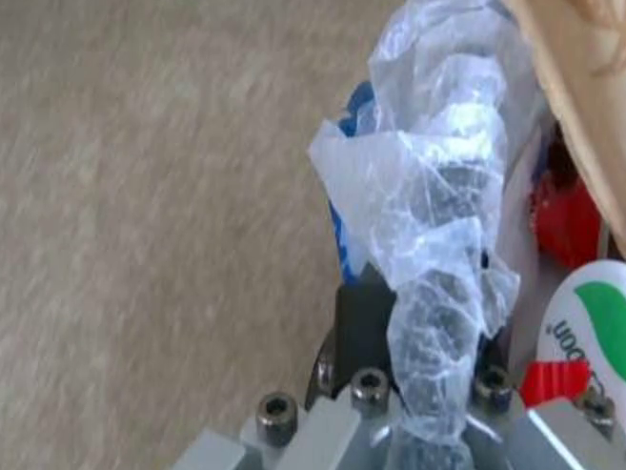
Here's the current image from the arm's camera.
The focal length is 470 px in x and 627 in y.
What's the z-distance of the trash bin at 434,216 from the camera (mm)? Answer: 114 millimeters
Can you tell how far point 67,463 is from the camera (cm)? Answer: 32.7 centimeters
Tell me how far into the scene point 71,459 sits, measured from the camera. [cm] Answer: 32.8 centimeters
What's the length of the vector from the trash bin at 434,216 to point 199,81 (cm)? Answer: 35.2 centimeters
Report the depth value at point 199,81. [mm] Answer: 427 millimeters
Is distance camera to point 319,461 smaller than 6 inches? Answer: yes
